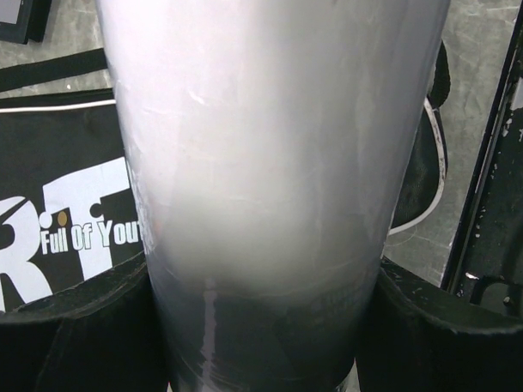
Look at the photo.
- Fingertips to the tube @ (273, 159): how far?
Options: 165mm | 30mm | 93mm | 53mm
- 93mm
